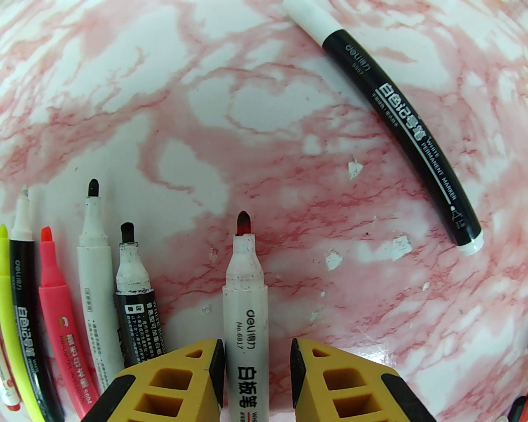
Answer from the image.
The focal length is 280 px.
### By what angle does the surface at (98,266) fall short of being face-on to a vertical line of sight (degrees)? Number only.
36

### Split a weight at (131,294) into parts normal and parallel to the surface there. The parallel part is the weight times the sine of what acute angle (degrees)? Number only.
17

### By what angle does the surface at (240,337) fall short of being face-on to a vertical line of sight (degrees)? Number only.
10

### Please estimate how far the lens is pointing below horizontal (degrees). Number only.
85

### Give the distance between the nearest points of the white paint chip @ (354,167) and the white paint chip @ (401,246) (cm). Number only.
3.0

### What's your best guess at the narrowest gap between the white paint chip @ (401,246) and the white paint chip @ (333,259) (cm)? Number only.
2.2

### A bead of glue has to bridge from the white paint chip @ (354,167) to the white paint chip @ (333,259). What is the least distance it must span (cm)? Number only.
2.8

